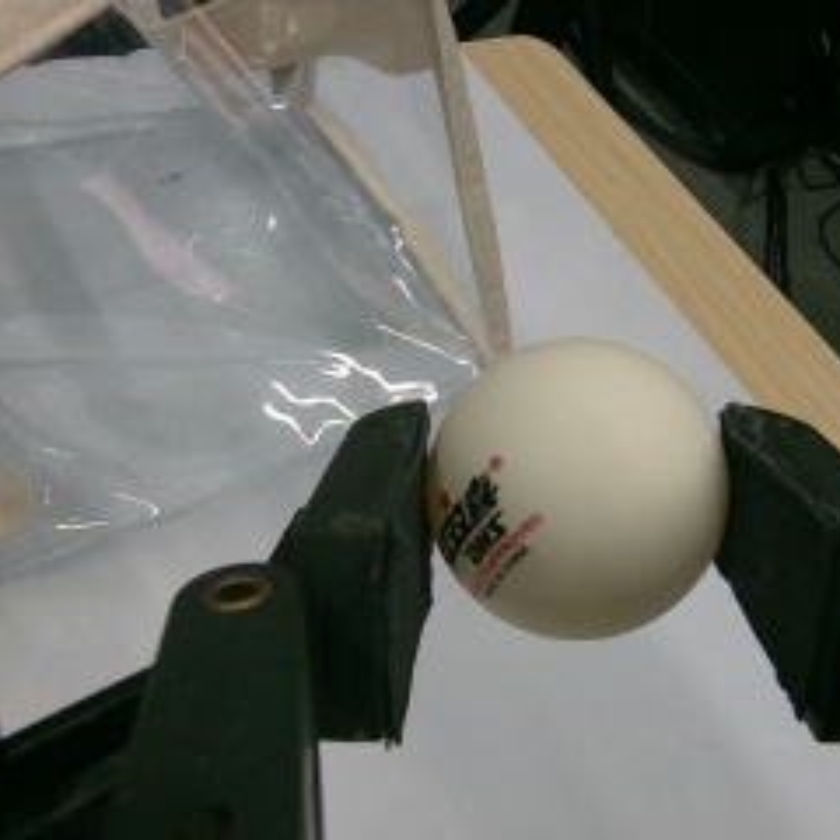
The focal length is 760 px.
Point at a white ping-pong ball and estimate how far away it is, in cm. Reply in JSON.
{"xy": [579, 460], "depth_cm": 8.1}
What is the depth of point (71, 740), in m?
0.062
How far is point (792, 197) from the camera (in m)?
1.620
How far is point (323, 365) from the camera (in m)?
0.327
